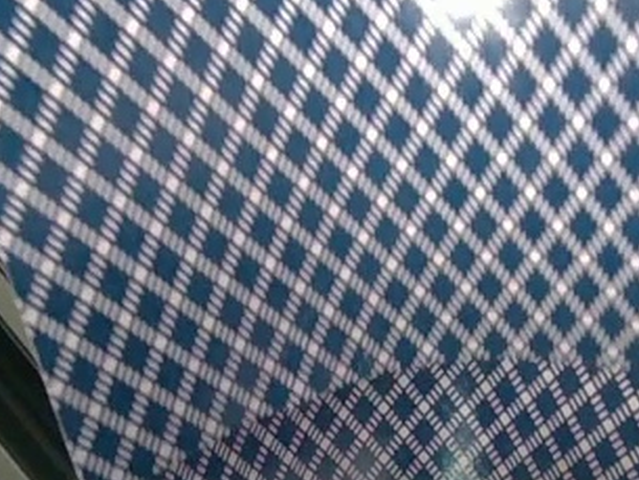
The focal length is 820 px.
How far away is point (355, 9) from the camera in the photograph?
0.06 meters

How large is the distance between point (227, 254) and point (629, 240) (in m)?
0.03

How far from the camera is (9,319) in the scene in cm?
21.8

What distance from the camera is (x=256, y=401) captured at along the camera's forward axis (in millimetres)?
75

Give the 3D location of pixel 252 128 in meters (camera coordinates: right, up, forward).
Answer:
(-0.005, 0.009, 0.067)

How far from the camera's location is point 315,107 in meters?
0.07

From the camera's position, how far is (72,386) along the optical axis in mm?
71

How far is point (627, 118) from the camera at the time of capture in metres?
0.07

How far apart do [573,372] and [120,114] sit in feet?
0.15

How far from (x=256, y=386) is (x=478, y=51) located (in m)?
0.04

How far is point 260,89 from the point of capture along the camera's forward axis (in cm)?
6.6

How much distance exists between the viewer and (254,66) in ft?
0.21

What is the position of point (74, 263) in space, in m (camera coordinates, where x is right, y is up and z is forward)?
(-0.019, -0.002, 0.067)

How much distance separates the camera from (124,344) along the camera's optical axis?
7.0 cm

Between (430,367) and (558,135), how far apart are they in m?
0.02

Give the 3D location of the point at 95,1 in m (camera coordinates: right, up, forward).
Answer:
(-0.017, 0.018, 0.061)

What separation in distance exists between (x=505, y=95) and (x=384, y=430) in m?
0.03

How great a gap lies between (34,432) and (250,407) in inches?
6.32
